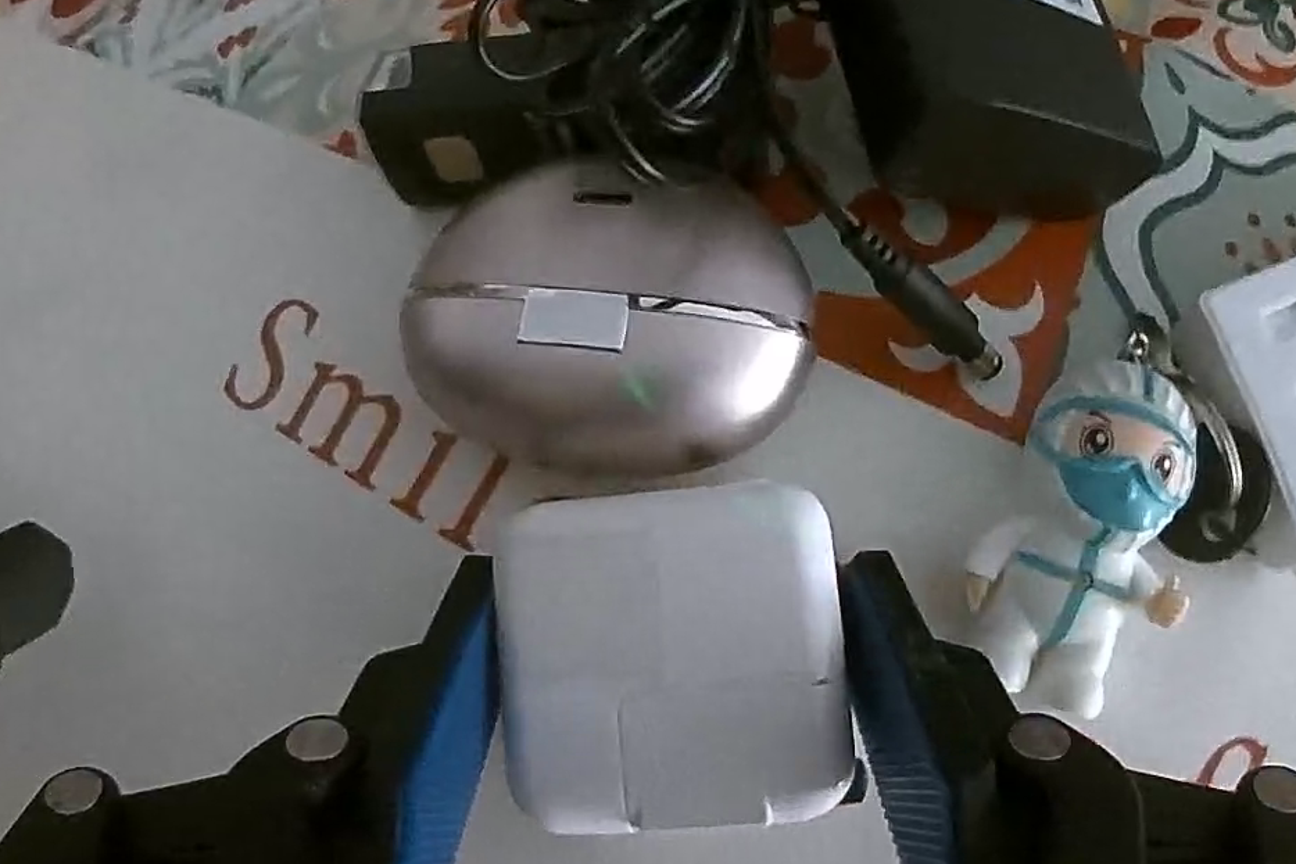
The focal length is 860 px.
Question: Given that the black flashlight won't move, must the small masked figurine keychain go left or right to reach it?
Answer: left

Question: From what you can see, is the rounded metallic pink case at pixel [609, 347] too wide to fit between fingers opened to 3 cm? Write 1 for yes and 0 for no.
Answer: 1

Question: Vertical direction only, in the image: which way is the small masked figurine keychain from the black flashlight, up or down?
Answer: down

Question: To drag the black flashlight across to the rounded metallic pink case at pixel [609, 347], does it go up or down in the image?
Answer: down

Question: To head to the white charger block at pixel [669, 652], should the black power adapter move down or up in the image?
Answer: down

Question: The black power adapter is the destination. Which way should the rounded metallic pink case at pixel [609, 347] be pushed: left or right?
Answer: right

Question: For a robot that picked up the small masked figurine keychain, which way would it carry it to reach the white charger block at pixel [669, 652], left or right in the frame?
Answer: left

